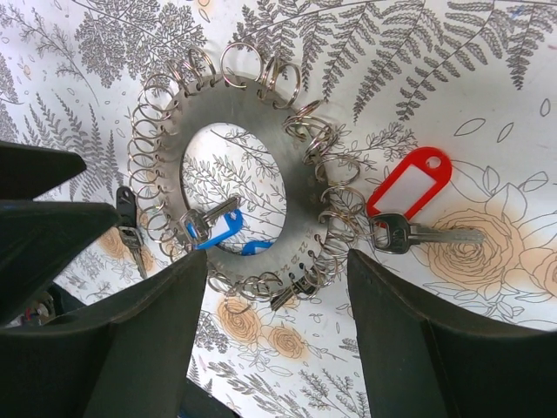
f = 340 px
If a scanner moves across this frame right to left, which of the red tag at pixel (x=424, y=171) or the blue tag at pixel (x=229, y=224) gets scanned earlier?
the red tag

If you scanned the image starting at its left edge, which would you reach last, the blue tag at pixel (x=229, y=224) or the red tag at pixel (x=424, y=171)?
the red tag

